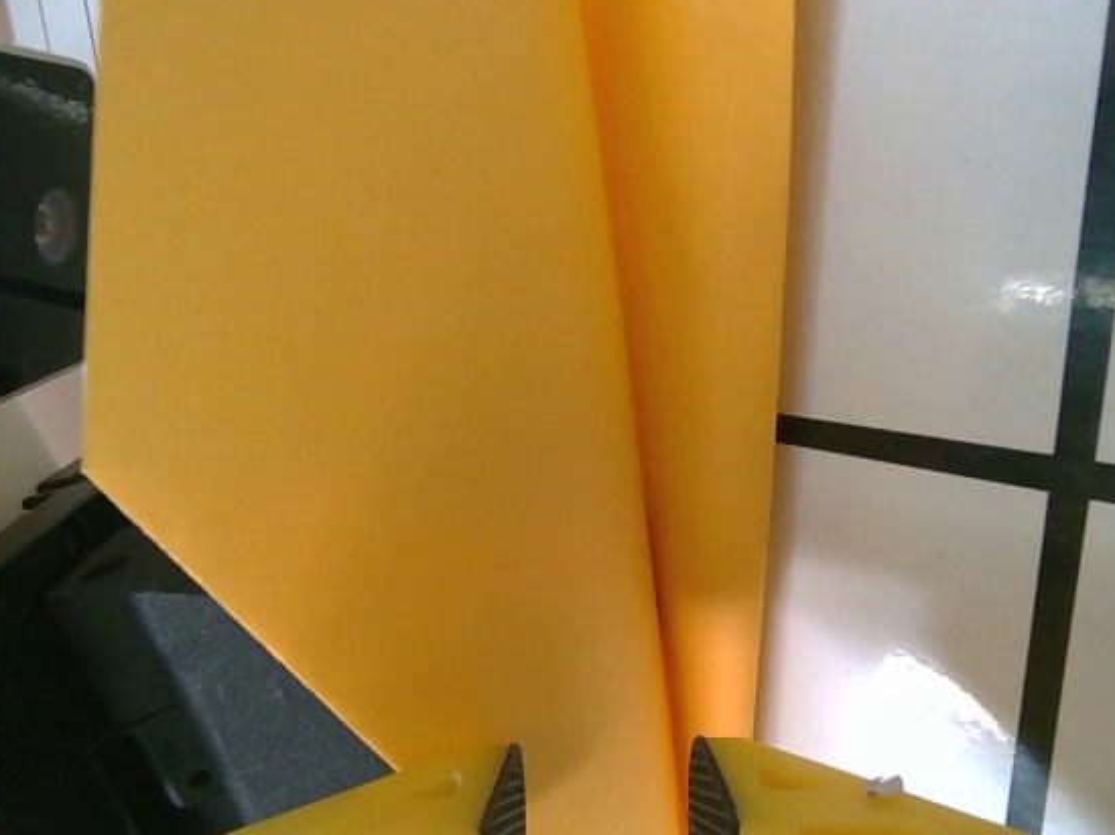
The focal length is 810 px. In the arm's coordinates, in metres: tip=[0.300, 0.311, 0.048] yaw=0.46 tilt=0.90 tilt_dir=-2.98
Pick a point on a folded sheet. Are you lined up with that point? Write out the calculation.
Folded sheet: pixel (409, 356)
Spot straight below the gripper: (799, 685)
Gap right in the image ≈ -0.016 m
Gap up in the image ≈ 0.049 m
Image right, in the arm's axes = (cos(yaw), sin(yaw)) = (cos(0.46), sin(0.46)) = (0.896, 0.444)
Image up, in the arm's axes = (-sin(yaw), cos(yaw)) = (-0.444, 0.896)
Move = gap right * image right + gap up * image up = -0.016 * (0.896, 0.444) + 0.049 * (-0.444, 0.896) = (-0.036, 0.037) m
Target = tip + move = (0.300, 0.311) + (-0.036, 0.037) = (0.264, 0.348) m
Distance to move = sqrt((-0.036)^2 + 0.037^2) = 0.052 m
Lined up (within 0.02 m)? 0.052 >= 0.02, so no
